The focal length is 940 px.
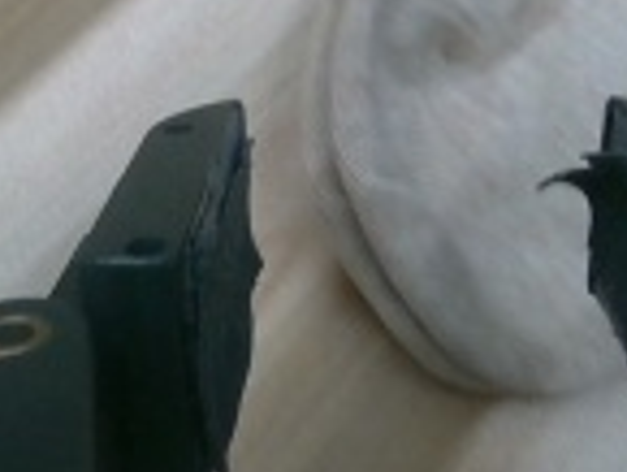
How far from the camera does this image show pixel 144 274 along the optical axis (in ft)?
0.250

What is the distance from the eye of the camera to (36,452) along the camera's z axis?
63mm

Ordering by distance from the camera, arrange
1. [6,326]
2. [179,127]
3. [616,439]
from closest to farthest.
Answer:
1. [6,326]
2. [179,127]
3. [616,439]

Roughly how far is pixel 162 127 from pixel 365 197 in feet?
0.119

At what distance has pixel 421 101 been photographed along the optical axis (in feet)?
0.437

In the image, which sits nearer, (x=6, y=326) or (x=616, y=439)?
(x=6, y=326)

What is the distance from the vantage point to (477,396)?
0.412ft

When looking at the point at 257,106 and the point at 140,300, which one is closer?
the point at 140,300

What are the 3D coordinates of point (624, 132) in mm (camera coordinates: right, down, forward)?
(34, -11, 100)

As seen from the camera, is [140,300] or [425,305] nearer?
[140,300]

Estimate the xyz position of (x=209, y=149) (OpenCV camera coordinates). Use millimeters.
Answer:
(-10, -9, 94)

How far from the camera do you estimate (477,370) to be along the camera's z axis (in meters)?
0.126

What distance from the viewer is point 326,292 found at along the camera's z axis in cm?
12.9

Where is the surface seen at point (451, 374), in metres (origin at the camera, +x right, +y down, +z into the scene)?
(0.019, 0.018, 0.126)

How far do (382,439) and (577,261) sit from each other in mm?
37

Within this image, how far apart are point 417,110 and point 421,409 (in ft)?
0.136

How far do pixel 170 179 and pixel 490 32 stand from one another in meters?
0.067

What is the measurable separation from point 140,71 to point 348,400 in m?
0.056

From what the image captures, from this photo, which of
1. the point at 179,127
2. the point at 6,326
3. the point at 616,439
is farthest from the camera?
the point at 616,439

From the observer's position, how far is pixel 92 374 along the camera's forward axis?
0.232 ft

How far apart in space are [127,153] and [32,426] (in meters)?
0.073

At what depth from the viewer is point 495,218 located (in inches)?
5.15

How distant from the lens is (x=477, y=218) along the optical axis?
0.130 m
